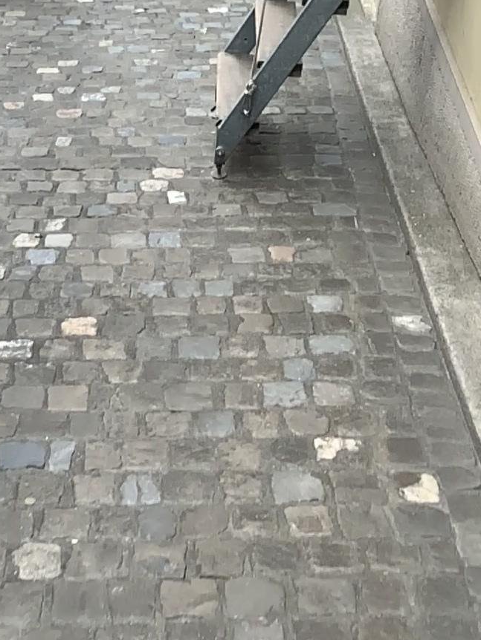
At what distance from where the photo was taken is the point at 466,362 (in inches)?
108

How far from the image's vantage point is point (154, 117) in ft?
13.9

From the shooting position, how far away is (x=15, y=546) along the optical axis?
2135mm

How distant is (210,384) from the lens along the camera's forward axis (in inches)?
104

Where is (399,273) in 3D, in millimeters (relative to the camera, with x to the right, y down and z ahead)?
(418, -123, 3171)

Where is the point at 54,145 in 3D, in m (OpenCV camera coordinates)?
(-0.62, -0.58, 3.93)

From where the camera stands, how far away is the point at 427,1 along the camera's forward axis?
395cm

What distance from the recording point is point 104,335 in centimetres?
283

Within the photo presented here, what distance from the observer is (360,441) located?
8.17 feet

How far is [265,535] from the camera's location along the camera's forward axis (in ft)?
7.23

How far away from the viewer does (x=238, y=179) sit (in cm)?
370
